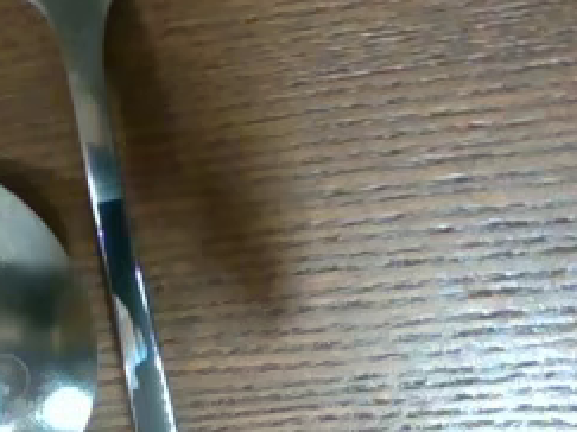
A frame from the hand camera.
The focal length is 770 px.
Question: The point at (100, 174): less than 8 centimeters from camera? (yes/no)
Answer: No

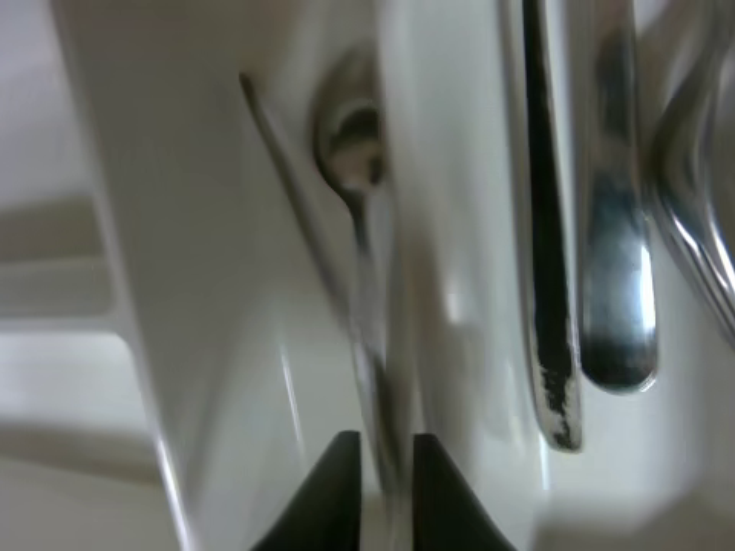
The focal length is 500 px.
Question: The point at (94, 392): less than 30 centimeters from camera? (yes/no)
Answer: Yes

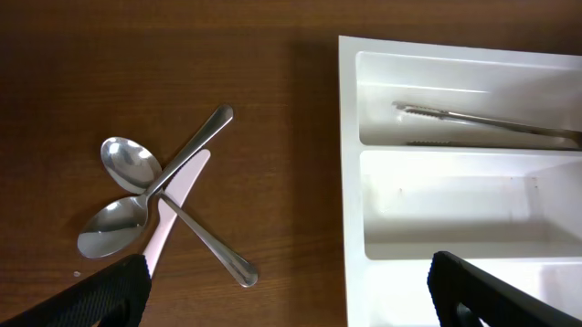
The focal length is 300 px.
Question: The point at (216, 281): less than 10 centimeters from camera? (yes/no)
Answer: No

